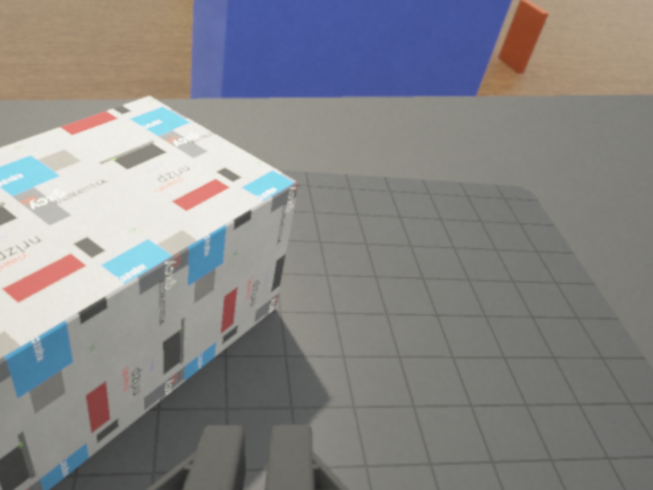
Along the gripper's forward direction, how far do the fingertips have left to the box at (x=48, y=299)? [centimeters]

4.0

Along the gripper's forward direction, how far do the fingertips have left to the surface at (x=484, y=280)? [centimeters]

18.8

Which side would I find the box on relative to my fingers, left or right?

left

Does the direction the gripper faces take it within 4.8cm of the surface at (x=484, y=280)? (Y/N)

N

